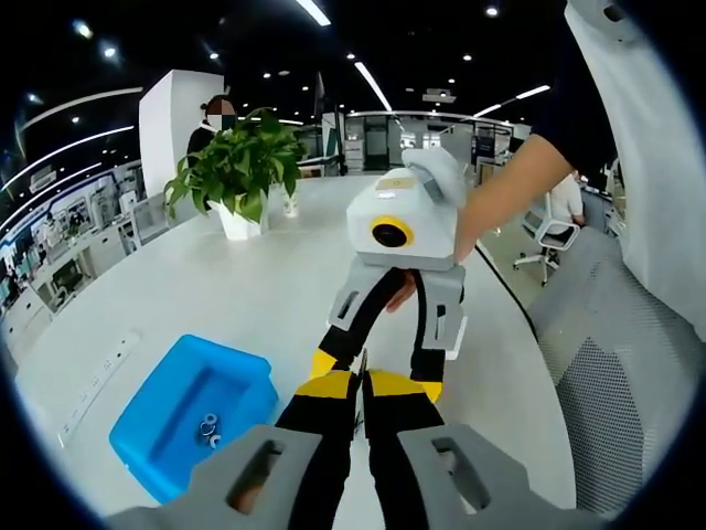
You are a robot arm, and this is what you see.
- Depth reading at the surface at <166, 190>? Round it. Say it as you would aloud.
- forty-two centimetres
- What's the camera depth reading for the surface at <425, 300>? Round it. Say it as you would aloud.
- sixteen centimetres
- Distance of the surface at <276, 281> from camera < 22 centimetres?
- no
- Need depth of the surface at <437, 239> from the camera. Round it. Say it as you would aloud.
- fourteen centimetres
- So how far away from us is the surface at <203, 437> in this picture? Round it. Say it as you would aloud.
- fourteen centimetres
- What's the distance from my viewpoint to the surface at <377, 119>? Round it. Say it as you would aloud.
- five hundred two centimetres
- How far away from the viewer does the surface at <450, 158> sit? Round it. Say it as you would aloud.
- fourteen centimetres
